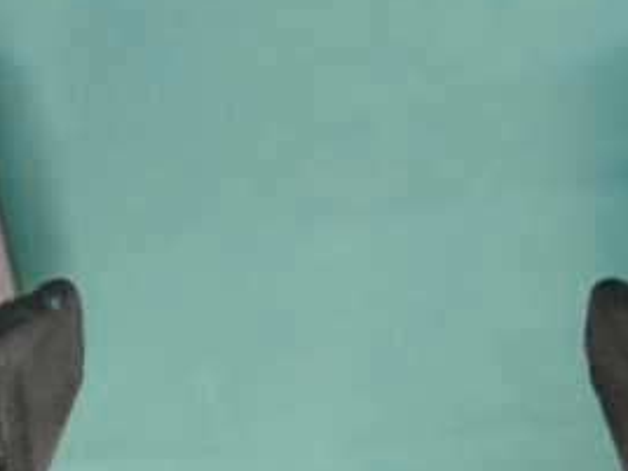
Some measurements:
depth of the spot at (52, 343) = 157 millimetres
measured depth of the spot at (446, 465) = 463 millimetres
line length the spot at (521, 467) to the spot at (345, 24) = 154 millimetres
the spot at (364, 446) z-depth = 460 millimetres
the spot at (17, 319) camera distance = 147 millimetres
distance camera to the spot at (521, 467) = 463 millimetres
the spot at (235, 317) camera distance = 439 millimetres
